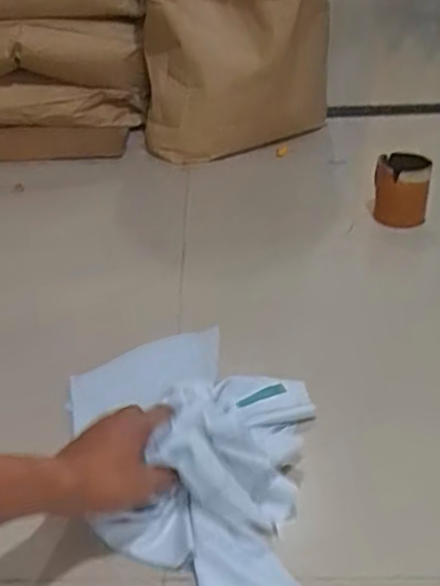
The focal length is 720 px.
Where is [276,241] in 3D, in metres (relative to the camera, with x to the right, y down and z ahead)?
(0.091, -0.084, 1.160)

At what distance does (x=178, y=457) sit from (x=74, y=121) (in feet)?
3.46

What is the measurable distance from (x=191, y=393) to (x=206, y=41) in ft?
2.58

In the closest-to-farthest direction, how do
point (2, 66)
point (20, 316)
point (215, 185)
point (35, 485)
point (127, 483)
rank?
1. point (35, 485)
2. point (127, 483)
3. point (20, 316)
4. point (215, 185)
5. point (2, 66)

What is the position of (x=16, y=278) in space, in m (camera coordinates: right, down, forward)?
(-0.332, -0.024, 1.161)

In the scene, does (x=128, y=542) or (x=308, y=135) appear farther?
(x=308, y=135)

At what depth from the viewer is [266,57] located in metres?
1.28

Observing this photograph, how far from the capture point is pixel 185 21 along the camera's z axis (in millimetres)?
1285

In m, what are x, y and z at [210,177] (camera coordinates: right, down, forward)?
(-0.018, -0.214, 1.316)

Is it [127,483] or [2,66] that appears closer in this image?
[127,483]

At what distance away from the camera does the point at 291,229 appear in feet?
3.85

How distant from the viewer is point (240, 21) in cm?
126.4

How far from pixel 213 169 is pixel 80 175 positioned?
267 mm

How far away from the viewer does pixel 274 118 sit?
4.640 feet

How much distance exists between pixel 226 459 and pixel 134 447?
0.09 metres

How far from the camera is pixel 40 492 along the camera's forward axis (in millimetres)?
505

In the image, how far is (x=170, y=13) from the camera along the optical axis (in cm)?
127.9

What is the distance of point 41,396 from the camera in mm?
1084

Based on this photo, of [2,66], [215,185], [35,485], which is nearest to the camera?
[35,485]

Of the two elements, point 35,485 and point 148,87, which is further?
point 148,87

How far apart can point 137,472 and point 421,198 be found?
699 mm

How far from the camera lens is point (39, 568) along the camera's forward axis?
0.63 metres
